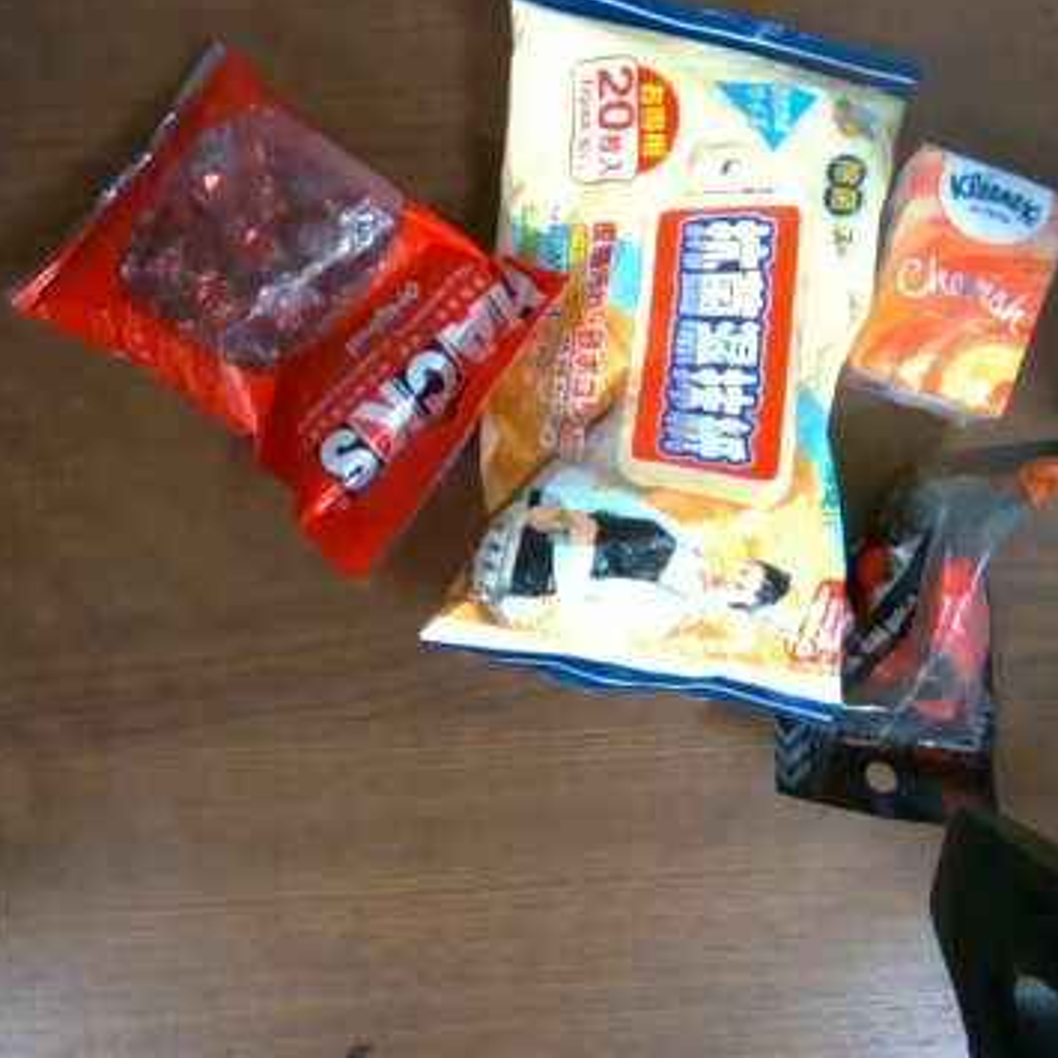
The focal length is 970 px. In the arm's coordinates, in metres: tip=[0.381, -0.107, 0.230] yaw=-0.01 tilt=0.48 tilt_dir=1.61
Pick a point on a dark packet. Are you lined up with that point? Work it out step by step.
Dark packet: pixel (892, 761)
Where the gripper would land: (478, 654)
Offset right in the image ~ 0.137 m
Offset up in the image ~ -0.037 m
Image right, in the arm's axes = (cos(yaw), sin(yaw)) = (cos(-0.01), sin(-0.01)) = (1.000, -0.010)
Image up, in the arm's axes = (-sin(yaw), cos(yaw)) = (0.010, 1.000)
Move = offset right * image right + offset up * image up = 0.137 * (1.000, -0.010) + (-0.037) * (0.010, 1.000) = (0.137, -0.038) m
New position = tip + move = (0.381, -0.107) + (0.137, -0.038) = (0.518, -0.145) m
Length of the move = sqrt(0.137**2 + (-0.038)**2) = 0.142 m
Lined up (within 0.02 m)? 0.142 >= 0.02, so no
